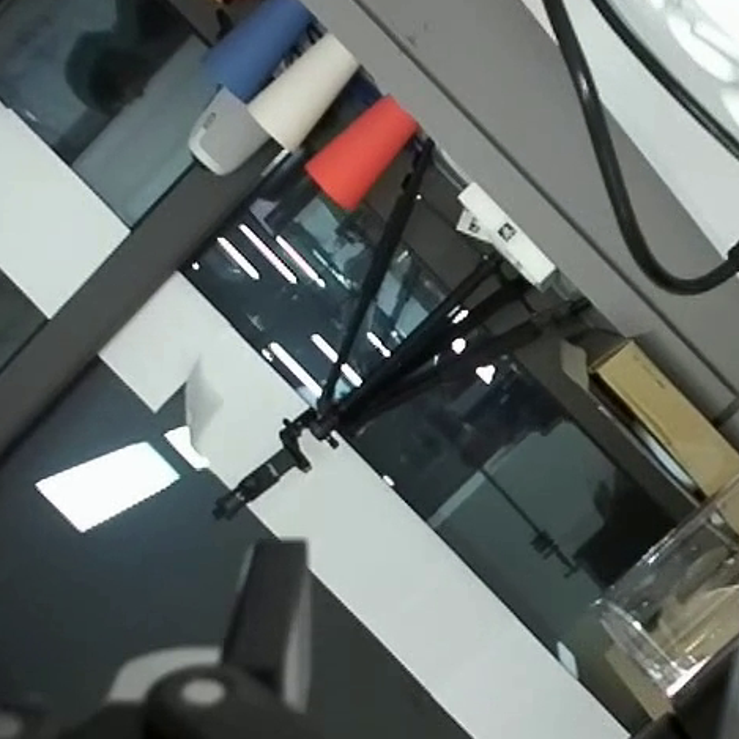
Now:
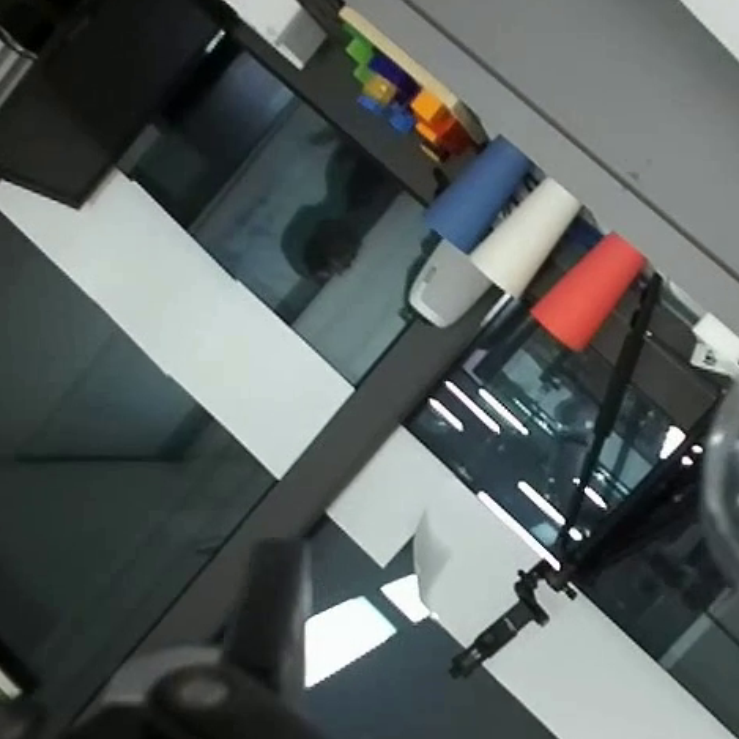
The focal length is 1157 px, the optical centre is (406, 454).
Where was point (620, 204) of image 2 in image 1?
[396, 66]
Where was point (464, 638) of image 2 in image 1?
[230, 482]
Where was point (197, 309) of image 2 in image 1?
out of view
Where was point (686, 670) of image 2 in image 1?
[453, 526]
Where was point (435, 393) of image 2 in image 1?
[222, 239]
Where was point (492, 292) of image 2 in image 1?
[271, 143]
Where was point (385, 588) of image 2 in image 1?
[168, 436]
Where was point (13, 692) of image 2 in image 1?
out of view
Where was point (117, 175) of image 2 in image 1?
out of view
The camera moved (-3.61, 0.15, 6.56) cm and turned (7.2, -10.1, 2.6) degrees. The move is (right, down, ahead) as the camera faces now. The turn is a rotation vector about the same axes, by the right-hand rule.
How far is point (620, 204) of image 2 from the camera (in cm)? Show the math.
Match in image 1: (396, 66)
Lens distortion: small
Without the rotation = (396, 66) rotated by (-7.2, 10.1, -2.6) degrees = (585, 215)
Parallax in x = 585 - 620 = -35 px
Pixels from centre = 585 - 406 = 179 px
Depth = (focal length * move right - pixels from centre * move ahead) / parallax = (1157 * (-3.61) - 179 * 6.56) / (-35) = (-4176.77 - 1174.24) / (-35) = -5351.01 / (-35) = 152.9 cm
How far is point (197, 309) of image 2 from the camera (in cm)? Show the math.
Match in image 1: out of view, so can't triangulate
Depth by eye: about 217.8 cm
